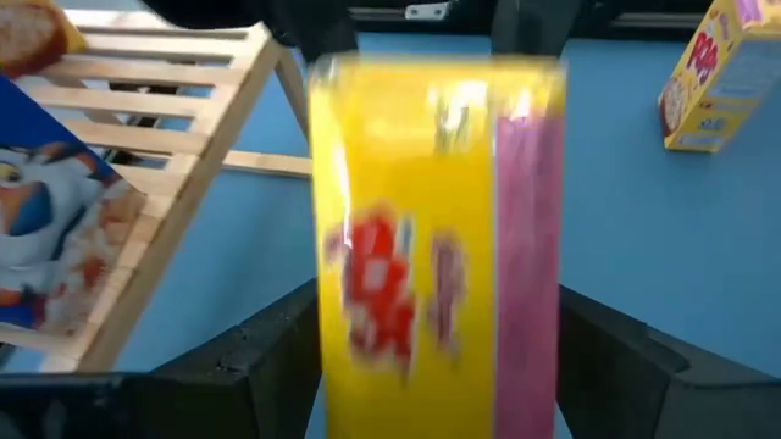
Up or down, and how much, to bring the fingers in line with the yellow box at pixel (435, 244) in the wrist camera picture?
1: up by 26 millimeters 2: down by 26 millimeters
Answer: 1: up by 26 millimeters
